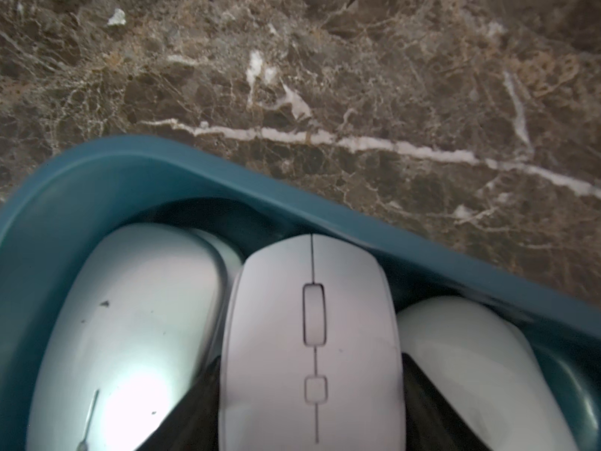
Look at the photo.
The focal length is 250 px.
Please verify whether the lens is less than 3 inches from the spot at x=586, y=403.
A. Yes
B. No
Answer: B
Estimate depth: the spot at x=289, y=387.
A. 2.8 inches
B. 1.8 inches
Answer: A
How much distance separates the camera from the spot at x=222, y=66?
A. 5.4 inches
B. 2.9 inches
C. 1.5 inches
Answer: A
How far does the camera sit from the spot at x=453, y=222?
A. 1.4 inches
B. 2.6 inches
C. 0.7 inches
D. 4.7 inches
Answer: D
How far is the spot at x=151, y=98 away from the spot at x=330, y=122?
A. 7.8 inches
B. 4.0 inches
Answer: B
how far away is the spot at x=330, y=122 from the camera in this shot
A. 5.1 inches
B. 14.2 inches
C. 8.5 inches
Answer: A
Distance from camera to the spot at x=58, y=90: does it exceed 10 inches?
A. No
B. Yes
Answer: A
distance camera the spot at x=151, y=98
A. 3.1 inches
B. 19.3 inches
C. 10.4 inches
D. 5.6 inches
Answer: D
